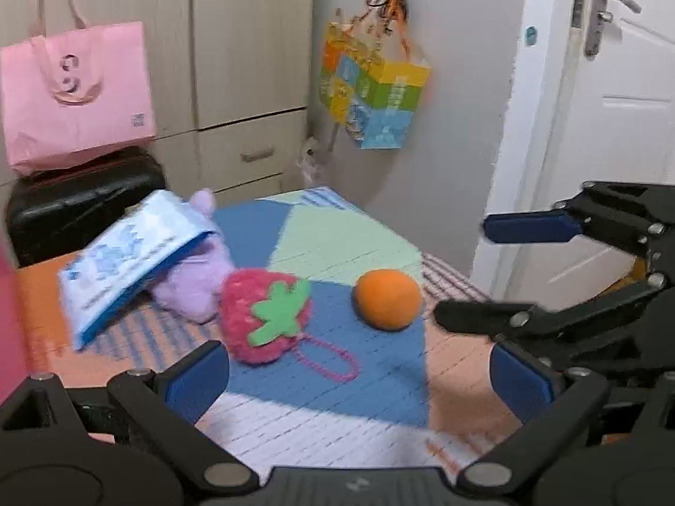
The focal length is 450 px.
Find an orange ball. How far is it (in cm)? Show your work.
Location: (387, 298)
Edges: (353, 300), (421, 300)
Size in the image = 421 − 353 = 68 px
Actual size ≈ 4.6 cm
Depth = focal length × actual size ÷ size in the image = 450 × 4.6 ÷ 68 = 30.4 cm
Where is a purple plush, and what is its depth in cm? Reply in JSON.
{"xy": [189, 290], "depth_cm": 28.5}
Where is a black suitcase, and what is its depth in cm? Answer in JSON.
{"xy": [57, 212], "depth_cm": 69.0}
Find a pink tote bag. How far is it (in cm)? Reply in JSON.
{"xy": [74, 91], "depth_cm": 70.0}
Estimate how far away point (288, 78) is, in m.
1.157
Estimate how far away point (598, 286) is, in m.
1.345
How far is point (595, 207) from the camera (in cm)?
21.5
